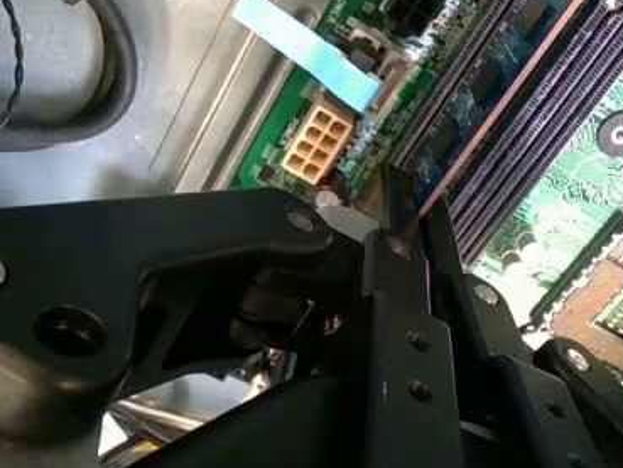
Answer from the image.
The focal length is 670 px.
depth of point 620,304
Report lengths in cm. From the lens, point 620,304 is about 18.8 cm away.
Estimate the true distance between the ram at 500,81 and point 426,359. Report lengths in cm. The distance separating the ram at 500,81 and point 426,359 is roughly 9.0 cm.
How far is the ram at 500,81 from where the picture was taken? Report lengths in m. The z-distance from the camera to the ram at 500,81 is 0.155 m.
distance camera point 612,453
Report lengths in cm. Seen from the camera, point 612,453 lies at a depth of 9.9 cm.
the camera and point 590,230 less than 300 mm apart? yes
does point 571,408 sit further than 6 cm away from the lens yes
